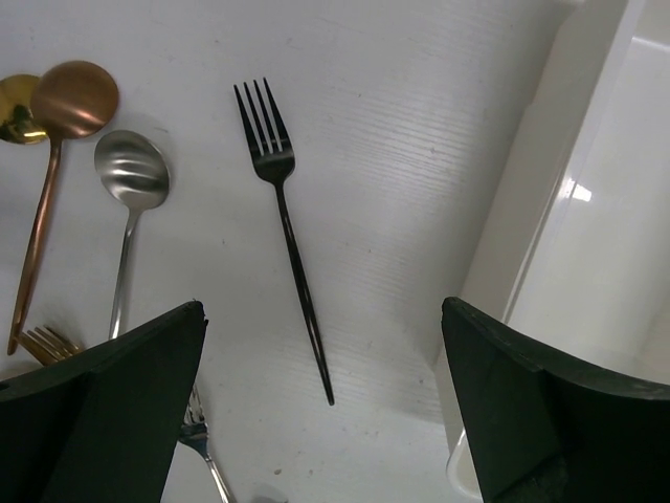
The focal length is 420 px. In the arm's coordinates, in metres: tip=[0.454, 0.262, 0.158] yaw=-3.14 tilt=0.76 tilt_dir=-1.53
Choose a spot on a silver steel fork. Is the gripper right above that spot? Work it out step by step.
Silver steel fork: pixel (194, 435)
Going straight down, the gripper lands at: (337, 262)
Error right in the image ≈ -0.102 m
Error up in the image ≈ -0.121 m
Image right, in the arm's axes = (cos(yaw), sin(yaw)) = (cos(-3.14), sin(-3.14)) = (-1.000, -0.002)
Image up, in the arm's axes = (-sin(yaw), cos(yaw)) = (0.002, -1.000)
Move = error right · image right + error up · image up = -0.102 · (-1.000, -0.002) + (-0.121) · (0.002, -1.000) = (0.102, 0.121) m
Goal = tip + move = (0.454, 0.262) + (0.102, 0.121) = (0.556, 0.383) m
Distance to move = √(0.102² + 0.121²) = 0.158 m
Lined up (within 0.02 m)? 0.158 ≥ 0.02, so no
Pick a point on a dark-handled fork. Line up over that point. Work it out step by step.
Dark-handled fork: pixel (273, 157)
Going straight down, the gripper lands at: (337, 262)
Error right in the image ≈ -0.039 m
Error up in the image ≈ 0.067 m
Image right, in the arm's axes = (cos(yaw), sin(yaw)) = (cos(-3.14), sin(-3.14)) = (-1.000, -0.002)
Image up, in the arm's axes = (-sin(yaw), cos(yaw)) = (0.002, -1.000)
Move = error right · image right + error up · image up = -0.039 · (-1.000, -0.002) + 0.067 · (0.002, -1.000) = (0.039, -0.067) m
Goal = tip + move = (0.454, 0.262) + (0.039, -0.067) = (0.493, 0.195) m
Distance to move = √(0.039² + (-0.067)²) = 0.078 m
Lined up before the move (within 0.02 m)? 0.078 ≥ 0.02, so no
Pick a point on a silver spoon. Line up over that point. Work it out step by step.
Silver spoon: pixel (131, 167)
Going straight down, the gripper lands at: (337, 262)
Error right in the image ≈ -0.122 m
Error up in the image ≈ 0.061 m
Image right, in the arm's axes = (cos(yaw), sin(yaw)) = (cos(-3.14), sin(-3.14)) = (-1.000, -0.002)
Image up, in the arm's axes = (-sin(yaw), cos(yaw)) = (0.002, -1.000)
Move = error right · image right + error up · image up = -0.122 · (-1.000, -0.002) + 0.061 · (0.002, -1.000) = (0.122, -0.061) m
Goal = tip + move = (0.454, 0.262) + (0.122, -0.061) = (0.576, 0.201) m
Distance to move = √(0.122² + (-0.061)²) = 0.136 m
Lined up before the move (within 0.02 m)? 0.136 ≥ 0.02, so no
